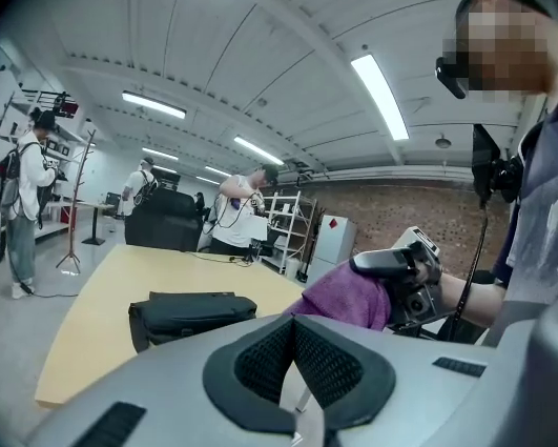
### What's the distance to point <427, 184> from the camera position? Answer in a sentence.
I'd say 2.12m.

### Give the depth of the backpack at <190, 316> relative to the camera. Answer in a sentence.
That's 0.31m.

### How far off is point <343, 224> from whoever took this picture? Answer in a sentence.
Its depth is about 2.68m.

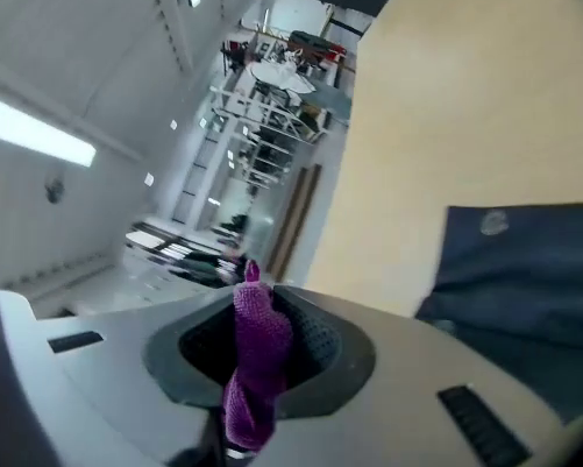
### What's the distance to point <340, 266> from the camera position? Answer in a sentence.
I'd say 0.29m.

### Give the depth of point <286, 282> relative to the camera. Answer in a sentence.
That's 2.48m.

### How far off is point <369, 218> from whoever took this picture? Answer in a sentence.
Its depth is about 0.26m.

